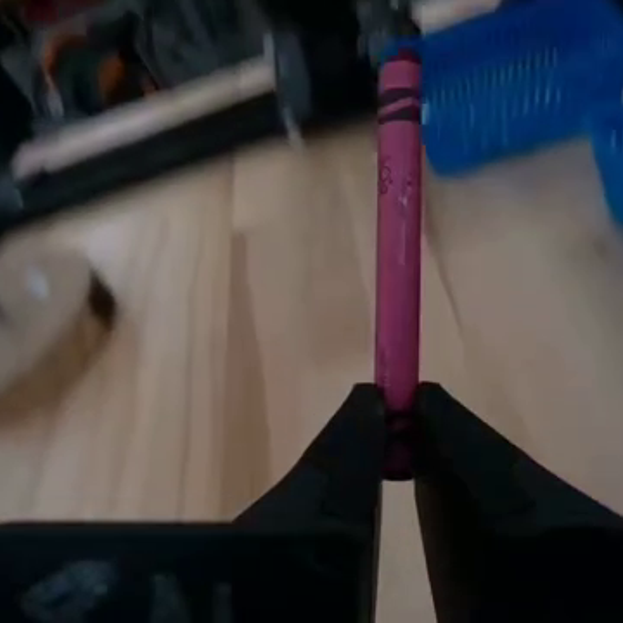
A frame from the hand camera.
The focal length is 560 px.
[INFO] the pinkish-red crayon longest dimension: 7.6 cm.
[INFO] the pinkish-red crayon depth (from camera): 9.8 cm.
